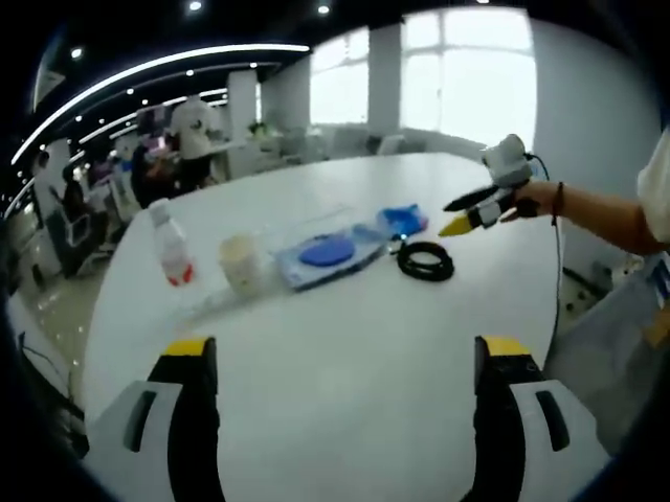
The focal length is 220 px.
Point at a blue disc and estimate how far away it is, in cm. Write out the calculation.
Position in the image: (328, 253)
Edge pixels: (298, 256), (352, 245)
Apparent span = √((352 - 298)² + (256 - 245)²) = 55 px
Actual span ≈ 10.3 cm
Distance = focal length · actual span / apparent span = 220 · 10.3 / 55 = 41.2 cm
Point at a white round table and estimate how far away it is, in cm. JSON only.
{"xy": [357, 345], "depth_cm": 25.2}
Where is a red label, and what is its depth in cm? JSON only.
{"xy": [186, 274], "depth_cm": 23.8}
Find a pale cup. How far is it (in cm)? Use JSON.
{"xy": [239, 263], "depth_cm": 27.1}
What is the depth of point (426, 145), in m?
2.382
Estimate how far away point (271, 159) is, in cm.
284.5
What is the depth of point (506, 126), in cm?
152.5
